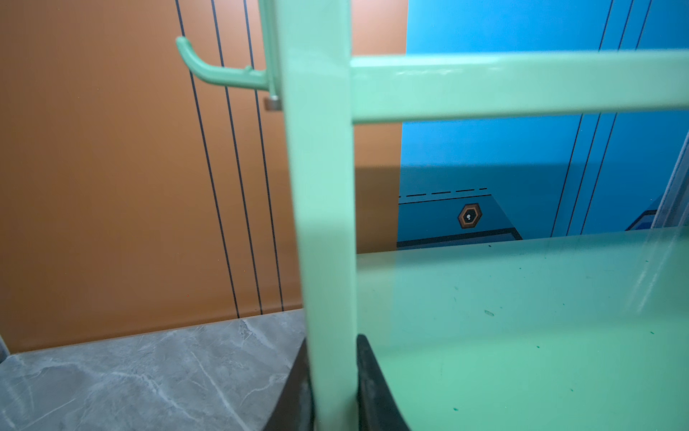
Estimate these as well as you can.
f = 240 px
pixel (551, 371) distance from viewpoint = 15.0 cm.
Distance (pixel (551, 371), pixel (319, 394)) = 17.2 cm.
camera depth of pixel (91, 197) = 31.5 cm.
less depth (pixel (319, 394) vs pixel (506, 158)) = Pixel (319, 394).
line length pixel (228, 193) to pixel (518, 414) = 35.4 cm.
